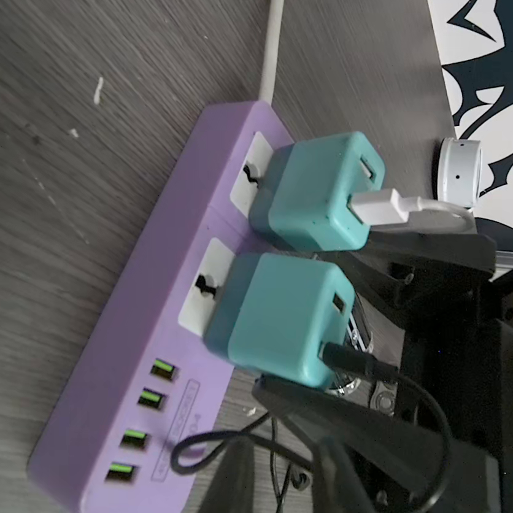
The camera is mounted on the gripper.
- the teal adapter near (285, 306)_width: 4.9 centimeters
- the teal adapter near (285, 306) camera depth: 14.5 centimeters
